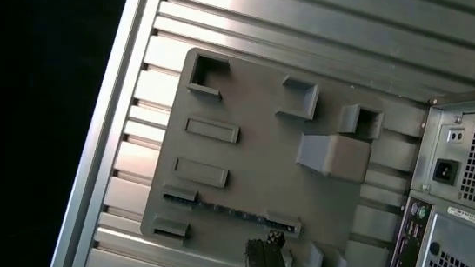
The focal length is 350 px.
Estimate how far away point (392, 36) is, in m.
0.381
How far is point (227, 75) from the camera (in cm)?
37.0
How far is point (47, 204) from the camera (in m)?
1.170
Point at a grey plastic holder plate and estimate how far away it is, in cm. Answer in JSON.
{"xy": [229, 184], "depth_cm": 36.5}
